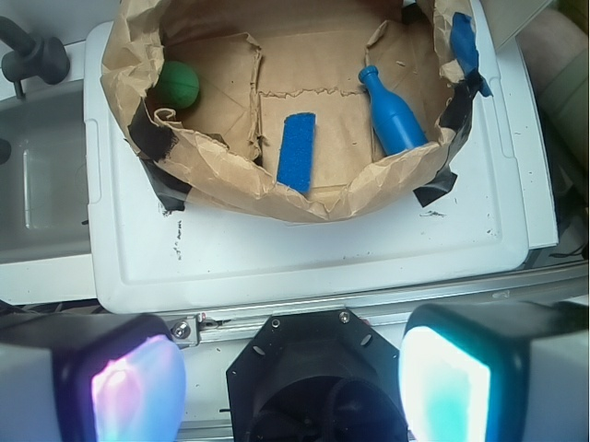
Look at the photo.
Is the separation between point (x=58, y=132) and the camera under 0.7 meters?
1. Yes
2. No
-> 1
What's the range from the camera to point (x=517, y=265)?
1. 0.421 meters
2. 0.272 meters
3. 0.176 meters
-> 2
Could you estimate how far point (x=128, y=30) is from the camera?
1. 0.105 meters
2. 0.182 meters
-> 2
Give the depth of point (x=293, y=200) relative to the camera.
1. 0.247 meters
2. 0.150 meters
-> 2
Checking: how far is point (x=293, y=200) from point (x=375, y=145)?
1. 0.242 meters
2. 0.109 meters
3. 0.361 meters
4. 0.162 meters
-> 4
